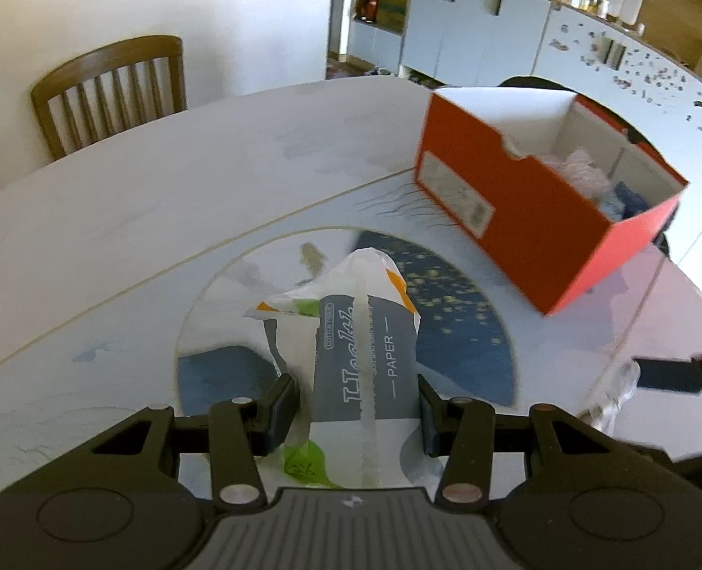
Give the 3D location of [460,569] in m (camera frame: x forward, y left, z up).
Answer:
(0.041, -0.016, -0.040)

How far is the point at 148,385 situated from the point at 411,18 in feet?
8.918

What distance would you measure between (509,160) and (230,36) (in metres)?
1.089

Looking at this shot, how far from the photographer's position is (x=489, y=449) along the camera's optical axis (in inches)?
2.84

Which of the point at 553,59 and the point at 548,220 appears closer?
the point at 548,220

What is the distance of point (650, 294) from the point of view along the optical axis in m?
0.331

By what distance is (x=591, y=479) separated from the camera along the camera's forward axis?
0.055 meters

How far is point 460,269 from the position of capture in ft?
1.062

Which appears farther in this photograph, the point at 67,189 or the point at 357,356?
the point at 67,189

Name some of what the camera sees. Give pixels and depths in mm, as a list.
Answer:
- wooden chair (112, 91): 836 mm
- white table (153, 208): 340 mm
- open red box (533, 208): 272 mm

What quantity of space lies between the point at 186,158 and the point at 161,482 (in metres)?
0.420

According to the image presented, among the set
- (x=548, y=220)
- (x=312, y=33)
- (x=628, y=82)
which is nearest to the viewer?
(x=548, y=220)

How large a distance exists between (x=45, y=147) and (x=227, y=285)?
100.9 cm

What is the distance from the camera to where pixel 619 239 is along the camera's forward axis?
0.249 meters

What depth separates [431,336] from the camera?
0.275 meters

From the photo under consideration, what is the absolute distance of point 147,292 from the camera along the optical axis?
10.87 inches

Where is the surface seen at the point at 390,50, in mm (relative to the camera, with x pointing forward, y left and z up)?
(2409, -290, 1731)

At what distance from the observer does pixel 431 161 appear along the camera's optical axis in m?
0.362
